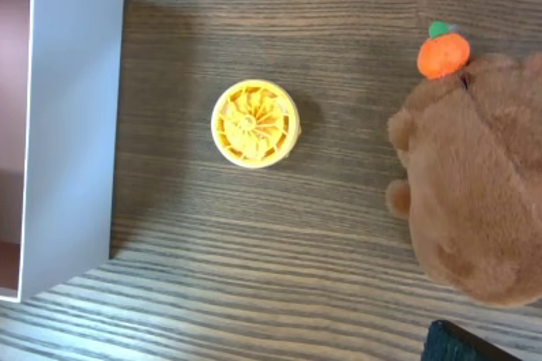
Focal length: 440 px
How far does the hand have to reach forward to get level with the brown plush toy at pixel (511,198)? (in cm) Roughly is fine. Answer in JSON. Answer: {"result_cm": 7}
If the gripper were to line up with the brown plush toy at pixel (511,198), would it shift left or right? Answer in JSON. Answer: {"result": "right"}
